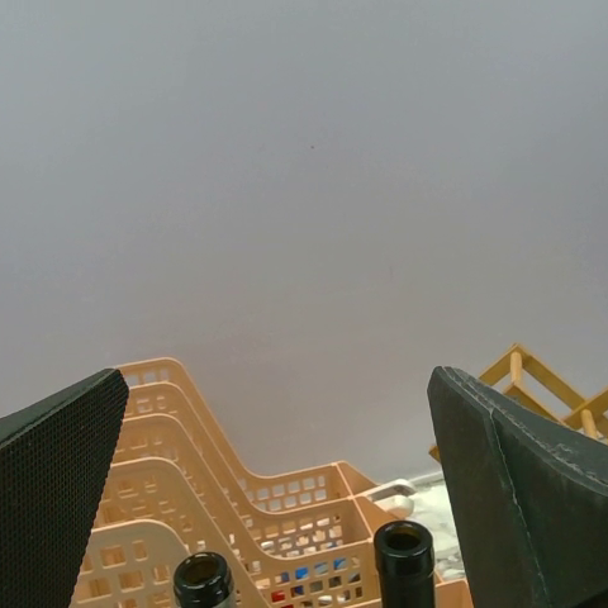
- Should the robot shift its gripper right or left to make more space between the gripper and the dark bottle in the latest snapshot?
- Left
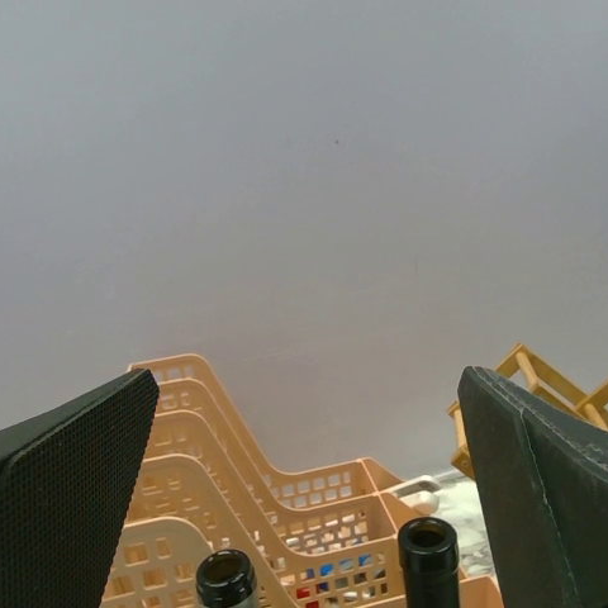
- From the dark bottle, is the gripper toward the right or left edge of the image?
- Left
